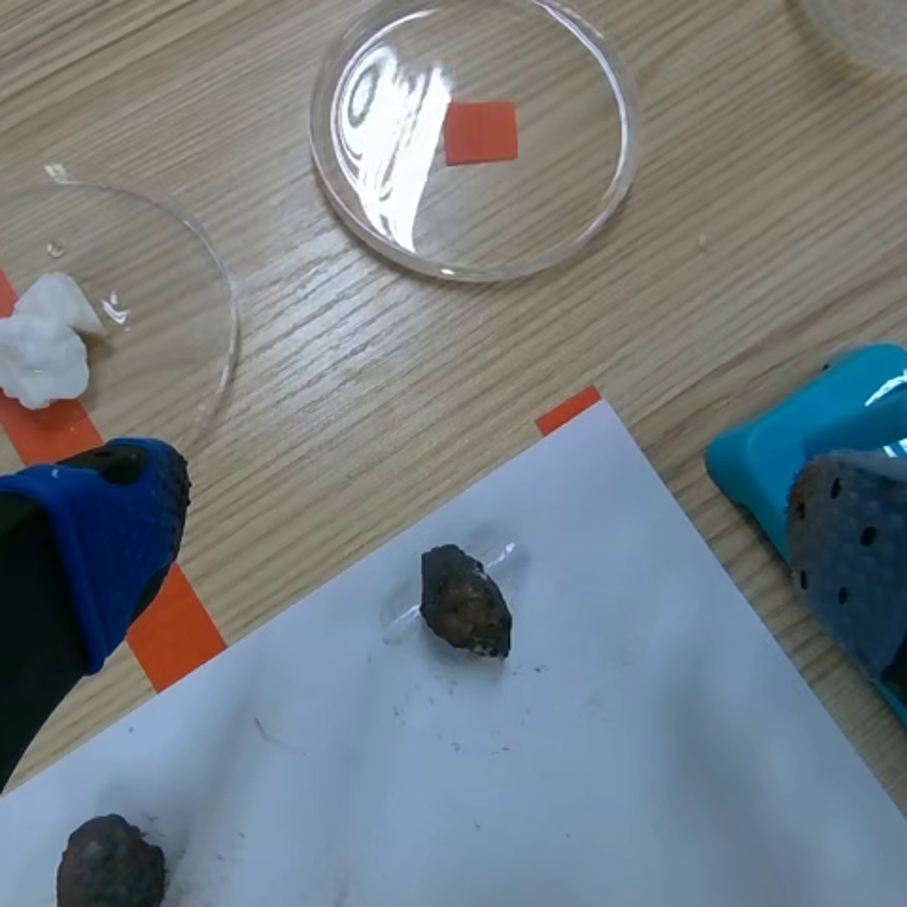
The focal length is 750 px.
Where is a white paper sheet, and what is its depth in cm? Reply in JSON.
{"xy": [641, 758], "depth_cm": 18.0}
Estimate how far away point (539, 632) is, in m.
0.186
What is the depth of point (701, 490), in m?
0.195
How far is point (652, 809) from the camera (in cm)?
17.8
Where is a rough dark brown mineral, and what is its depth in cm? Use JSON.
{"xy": [462, 601], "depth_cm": 17.4}
